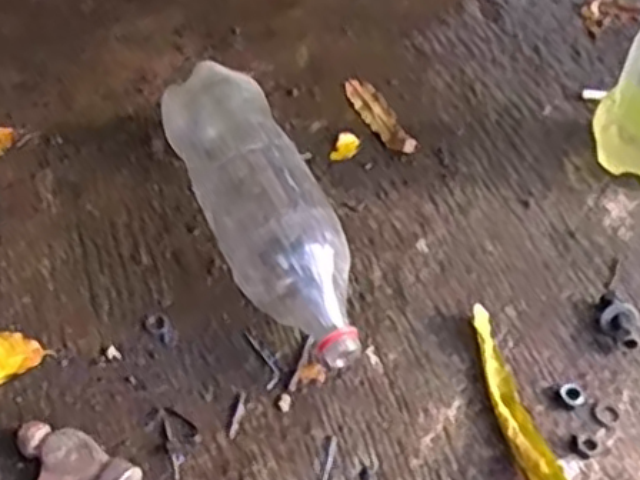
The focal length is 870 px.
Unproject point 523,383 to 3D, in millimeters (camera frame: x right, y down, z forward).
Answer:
(150, 107, 683)

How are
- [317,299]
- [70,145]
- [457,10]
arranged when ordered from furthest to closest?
[457,10], [70,145], [317,299]

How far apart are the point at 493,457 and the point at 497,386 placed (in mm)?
55

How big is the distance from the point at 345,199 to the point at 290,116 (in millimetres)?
116

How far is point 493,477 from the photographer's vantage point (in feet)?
2.092

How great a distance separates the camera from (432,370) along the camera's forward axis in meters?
0.686

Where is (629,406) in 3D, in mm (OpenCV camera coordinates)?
(222, 120, 677)

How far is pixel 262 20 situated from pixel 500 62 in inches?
9.75

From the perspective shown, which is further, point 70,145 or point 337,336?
point 70,145

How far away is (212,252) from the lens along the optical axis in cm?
73.6

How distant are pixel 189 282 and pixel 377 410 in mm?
186

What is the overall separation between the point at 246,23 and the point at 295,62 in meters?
0.079

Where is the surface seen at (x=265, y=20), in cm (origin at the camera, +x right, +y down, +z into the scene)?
(-5.9, -23.4, 92.0)

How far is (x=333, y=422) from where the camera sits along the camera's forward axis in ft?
2.141

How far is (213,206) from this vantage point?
69.2 centimetres

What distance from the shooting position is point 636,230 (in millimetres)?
773

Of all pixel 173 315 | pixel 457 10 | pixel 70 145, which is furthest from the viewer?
pixel 457 10

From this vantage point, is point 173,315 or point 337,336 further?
point 173,315

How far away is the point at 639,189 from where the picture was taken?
2.617ft

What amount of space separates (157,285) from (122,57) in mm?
299

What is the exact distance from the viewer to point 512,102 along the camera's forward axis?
865 millimetres

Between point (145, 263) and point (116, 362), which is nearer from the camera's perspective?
point (116, 362)

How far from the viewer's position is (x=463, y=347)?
0.697 metres
